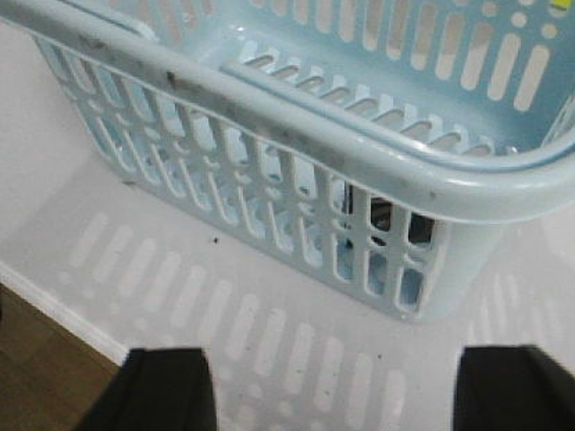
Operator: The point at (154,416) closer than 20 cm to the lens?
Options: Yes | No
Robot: Yes
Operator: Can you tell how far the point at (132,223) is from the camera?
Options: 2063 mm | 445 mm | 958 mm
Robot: 445 mm
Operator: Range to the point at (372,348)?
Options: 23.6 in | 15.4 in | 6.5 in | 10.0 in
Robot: 15.4 in
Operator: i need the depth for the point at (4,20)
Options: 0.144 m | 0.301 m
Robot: 0.301 m
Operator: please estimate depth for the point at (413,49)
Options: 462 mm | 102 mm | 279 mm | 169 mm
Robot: 462 mm
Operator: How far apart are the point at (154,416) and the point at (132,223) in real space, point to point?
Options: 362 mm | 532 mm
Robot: 362 mm
